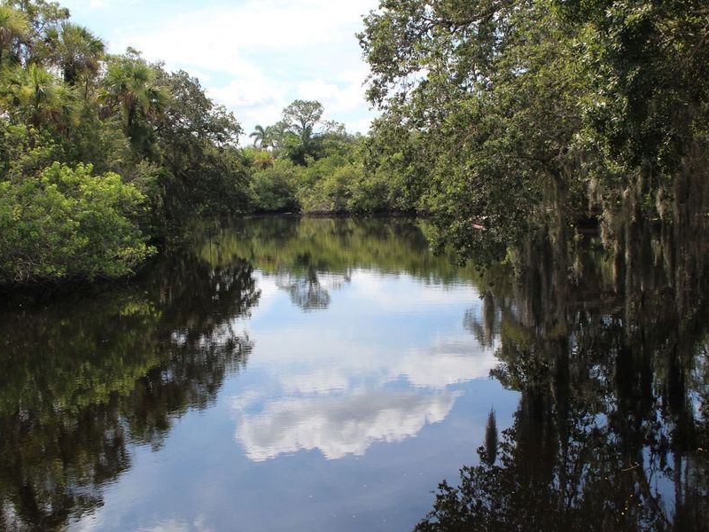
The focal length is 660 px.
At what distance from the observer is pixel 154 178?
27.5 meters

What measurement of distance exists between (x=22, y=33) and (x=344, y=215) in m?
52.3

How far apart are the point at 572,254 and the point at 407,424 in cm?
1845

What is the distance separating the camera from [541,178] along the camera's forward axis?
12.7 meters

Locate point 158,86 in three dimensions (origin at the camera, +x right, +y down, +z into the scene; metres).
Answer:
(-9.01, -8.24, 30.11)

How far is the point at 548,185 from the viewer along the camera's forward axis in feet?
41.5

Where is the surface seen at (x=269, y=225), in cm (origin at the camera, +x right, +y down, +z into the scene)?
(-771, -367, 5985)

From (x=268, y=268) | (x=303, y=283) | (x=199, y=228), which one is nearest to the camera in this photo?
(x=303, y=283)

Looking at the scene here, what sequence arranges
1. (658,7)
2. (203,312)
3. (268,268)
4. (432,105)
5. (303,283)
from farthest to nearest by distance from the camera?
1. (268,268)
2. (303,283)
3. (203,312)
4. (432,105)
5. (658,7)

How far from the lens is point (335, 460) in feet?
26.6

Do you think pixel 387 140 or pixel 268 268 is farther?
pixel 268 268

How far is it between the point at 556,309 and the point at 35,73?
16539mm

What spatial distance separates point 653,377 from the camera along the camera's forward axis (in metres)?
10.7

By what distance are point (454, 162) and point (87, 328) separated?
9.82m

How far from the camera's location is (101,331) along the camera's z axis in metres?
15.4

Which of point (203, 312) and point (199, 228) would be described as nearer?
point (203, 312)

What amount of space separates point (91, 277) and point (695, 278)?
1718 centimetres

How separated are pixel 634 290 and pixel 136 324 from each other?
514 inches

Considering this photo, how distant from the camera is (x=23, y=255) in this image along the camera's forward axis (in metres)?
18.1

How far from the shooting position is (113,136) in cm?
2551

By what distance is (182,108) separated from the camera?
3371 centimetres

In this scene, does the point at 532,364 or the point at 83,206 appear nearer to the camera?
the point at 532,364

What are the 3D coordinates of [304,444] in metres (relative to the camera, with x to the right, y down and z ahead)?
(-0.66, 2.34, 8.62)
